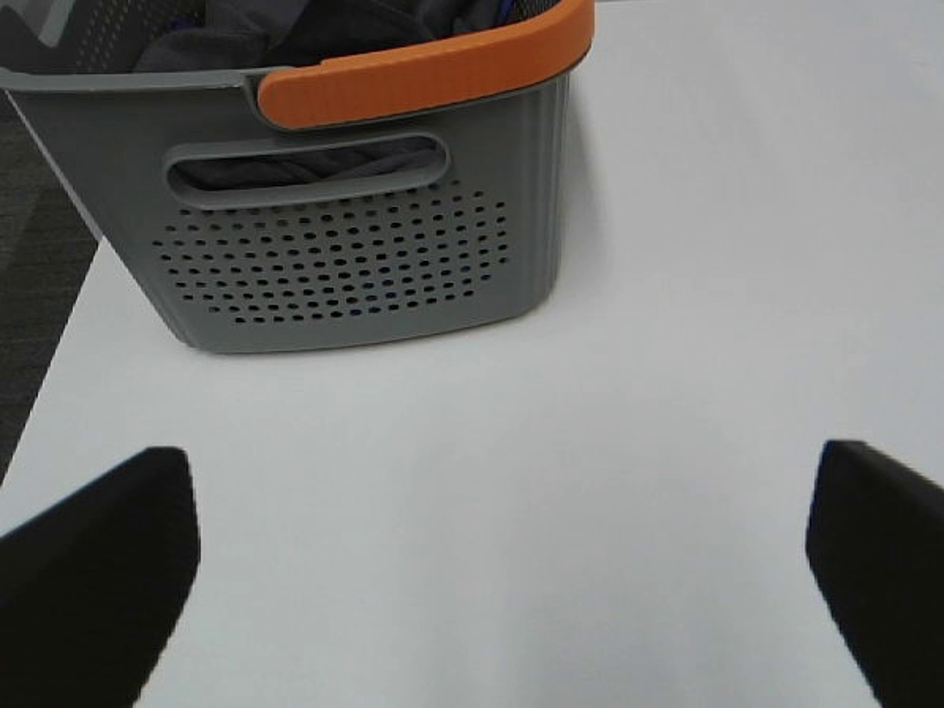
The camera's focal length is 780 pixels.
> Is the grey perforated basket at <366, 266> to the gripper's left or to its right?
Left
> Does the end effector need a leftward or rightward shift to align with the towel at <318, 21>?
Left
